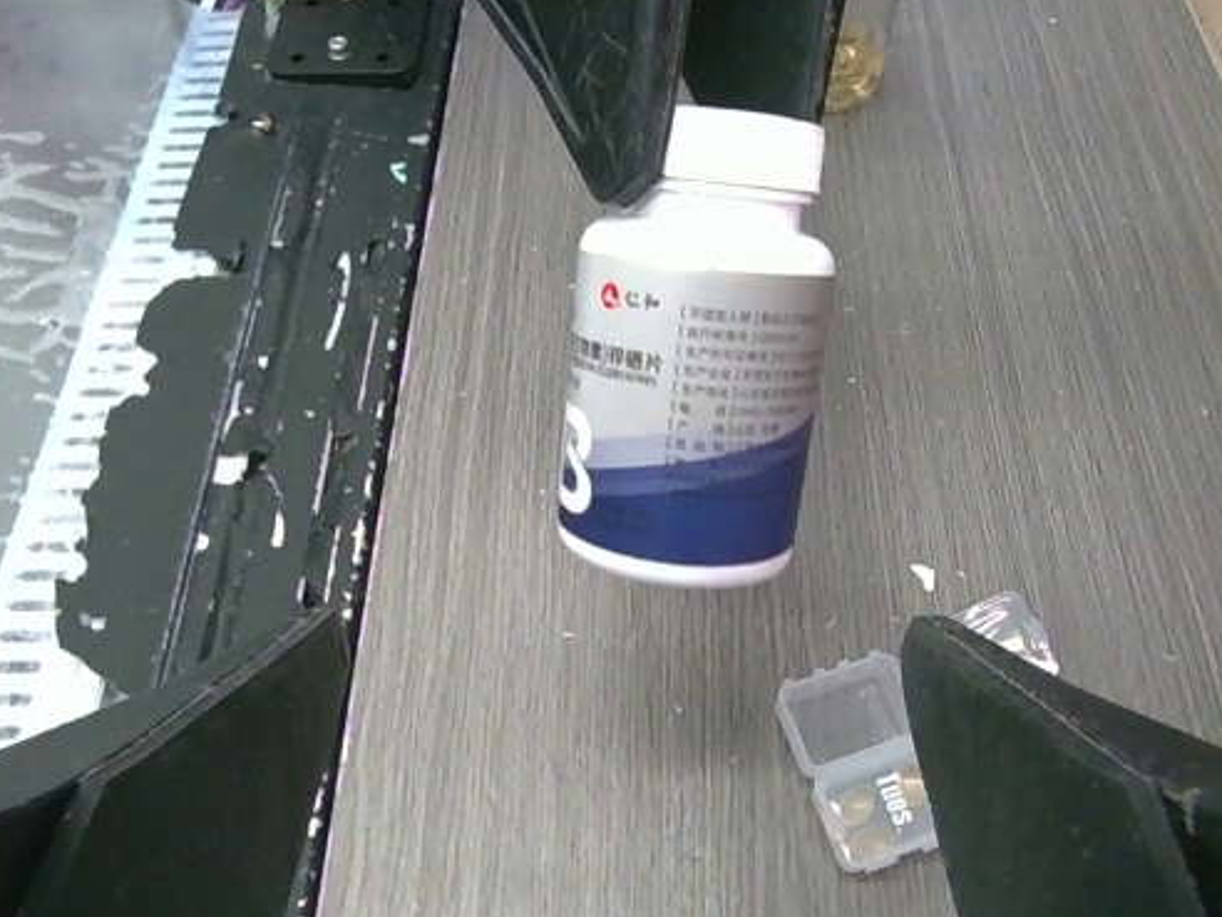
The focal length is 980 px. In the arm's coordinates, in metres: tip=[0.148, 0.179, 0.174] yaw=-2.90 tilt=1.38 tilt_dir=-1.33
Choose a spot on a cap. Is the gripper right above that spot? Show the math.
Cap: at (731, 147)
Spot straight below the gripper: (609, 847)
Offset right in the image ≈ 0.018 m
Offset up in the image ≈ 0.081 m
Image right, in the arm's axes = (cos(yaw), sin(yaw)) = (cos(-2.90), sin(-2.90)) = (-0.971, -0.239)
Image up, in the arm's axes = (-sin(yaw), cos(yaw)) = (0.239, -0.971)
Move = offset right * image right + offset up * image up = 0.018 * (-0.971, -0.239) + 0.081 * (0.239, -0.971) = (0.002, -0.083) m
New position = tip + move = (0.148, 0.179) + (0.002, -0.083) = (0.150, 0.096) m
Distance to move = sqrt(0.002^2 + (-0.083)^2) = 0.083 m
Lined up (within 0.02 m)? 0.083 >= 0.02, so no
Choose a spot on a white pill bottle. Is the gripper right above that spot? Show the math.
White pill bottle: at (704, 287)
Spot straight below the gripper: (609, 847)
Offset right in the image ≈ 0.014 m
Offset up in the image ≈ 0.060 m
Image right, in the arm's axes = (cos(yaw), sin(yaw)) = (cos(-2.90), sin(-2.90)) = (-0.971, -0.239)
Image up, in the arm's axes = (-sin(yaw), cos(yaw)) = (0.239, -0.971)
Move = offset right * image right + offset up * image up = 0.014 * (-0.971, -0.239) + 0.060 * (0.239, -0.971) = (0.001, -0.062) m
New position = tip + move = (0.148, 0.179) + (0.001, -0.062) = (0.149, 0.117) m
Distance to move = sqrt(0.001^2 + (-0.062)^2) = 0.062 m
Lined up (within 0.02 m)? 0.062 >= 0.02, so no
